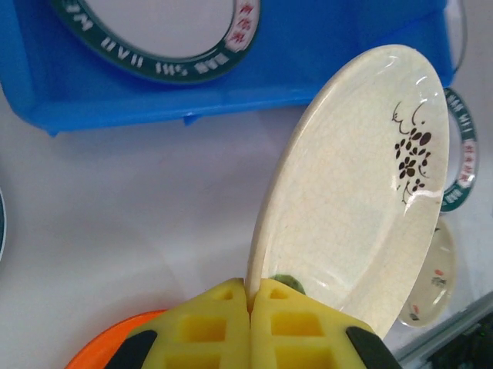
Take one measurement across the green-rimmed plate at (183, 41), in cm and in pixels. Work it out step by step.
Actual span: about 13.7 cm
Edges: (85, 41), (251, 41)
Span in the image = 251 - 85 = 166 px
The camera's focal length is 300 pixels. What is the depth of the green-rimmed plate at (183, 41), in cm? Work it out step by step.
Distance = focal length * actual span / span in the image = 300 * 13.7 / 166 = 24.8 cm
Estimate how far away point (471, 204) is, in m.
0.485
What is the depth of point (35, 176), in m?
0.219
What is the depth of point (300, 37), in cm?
32.7
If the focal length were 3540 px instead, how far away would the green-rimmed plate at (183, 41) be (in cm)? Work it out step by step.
Distance = focal length * actual span / span in the image = 3540 * 13.7 / 166 = 292.2 cm
